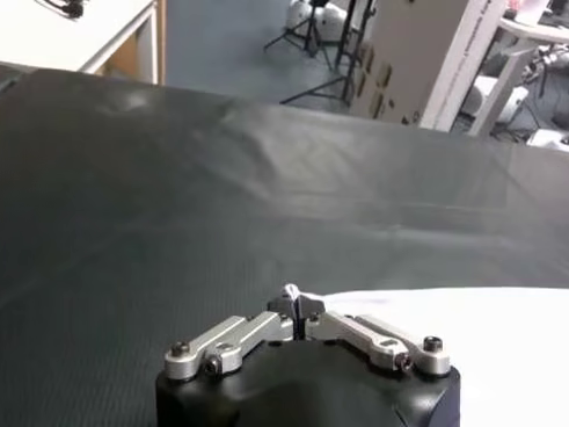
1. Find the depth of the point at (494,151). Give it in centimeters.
44.3 centimeters
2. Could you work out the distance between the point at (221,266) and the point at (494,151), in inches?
14.2 inches
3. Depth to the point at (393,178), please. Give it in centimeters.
36.0 centimeters
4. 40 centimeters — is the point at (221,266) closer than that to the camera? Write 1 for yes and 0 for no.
1
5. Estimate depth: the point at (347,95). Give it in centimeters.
210.8 centimeters
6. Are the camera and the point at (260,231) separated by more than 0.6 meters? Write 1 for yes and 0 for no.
0
